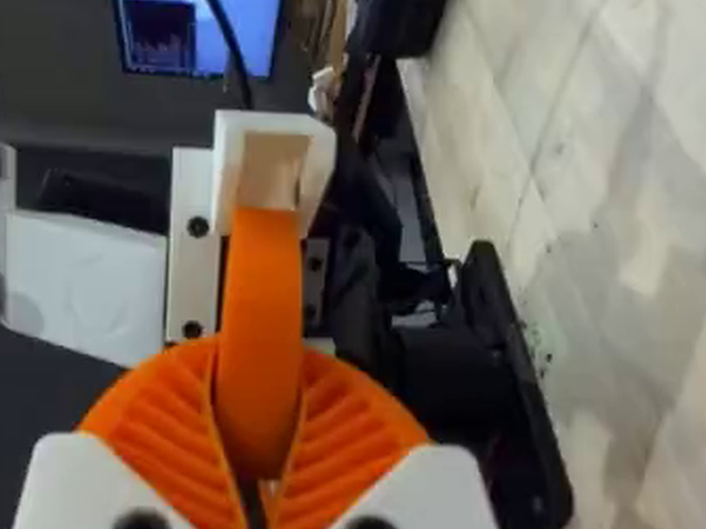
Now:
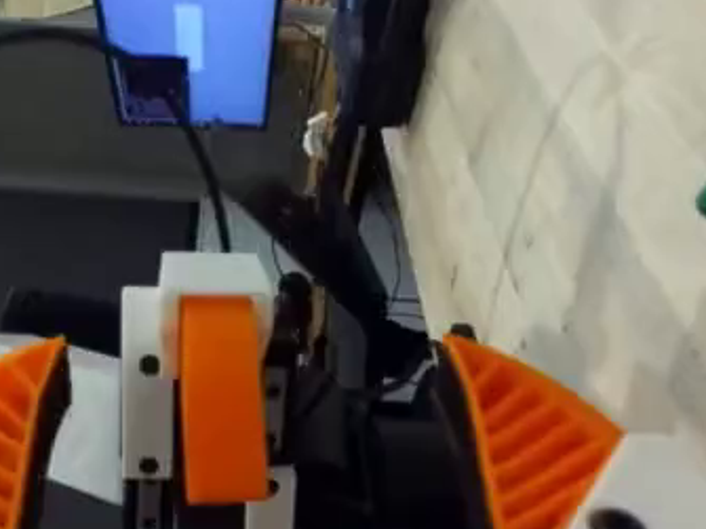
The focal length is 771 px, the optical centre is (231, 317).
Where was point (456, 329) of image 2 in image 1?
[476, 245]
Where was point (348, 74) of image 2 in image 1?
[370, 2]
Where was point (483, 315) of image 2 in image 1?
[505, 228]
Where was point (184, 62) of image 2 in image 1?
[191, 8]
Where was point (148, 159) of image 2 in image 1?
[148, 115]
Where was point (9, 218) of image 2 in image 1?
hidden
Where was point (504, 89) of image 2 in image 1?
[537, 1]
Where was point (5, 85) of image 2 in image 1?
[4, 34]
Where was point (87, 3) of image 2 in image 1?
out of view
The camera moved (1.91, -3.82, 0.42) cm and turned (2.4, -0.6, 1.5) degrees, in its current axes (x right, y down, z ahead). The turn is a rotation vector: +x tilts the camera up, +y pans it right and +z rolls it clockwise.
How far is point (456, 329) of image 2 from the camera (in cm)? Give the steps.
In image 1: (476, 245)
Lens distortion: small
Corrected for the turn = (476, 245) rotated by (-2.4, 0.6, -1.5) degrees = (483, 271)
Parallax in y = 271 - 329 = -58 px
Pixels from centre = 271 - 317 = -46 px
Depth = (focal length * move down - pixels from centre * move ahead) / parallax = (771 * (-3.82) - (-46) * 0.42) / (-58) = (-2945.22 - (-19.32)) / (-58) = -2925.9 / (-58) = 50.4 cm
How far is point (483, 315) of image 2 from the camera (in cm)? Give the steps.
In image 1: (505, 228)
Lens distortion: small
Corrected for the turn = (505, 228) rotated by (-2.4, 0.6, -1.5) degrees = (511, 253)
Parallax in y = 253 - 315 = -62 px
Pixels from centre = 253 - 317 = -64 px
Depth = (focal length * move down - pixels from centre * move ahead) / parallax = (771 * (-3.82) - (-64) * 0.42) / (-62) = (-2945.22 - (-26.88)) / (-62) = -2918.34 / (-62) = 47.1 cm
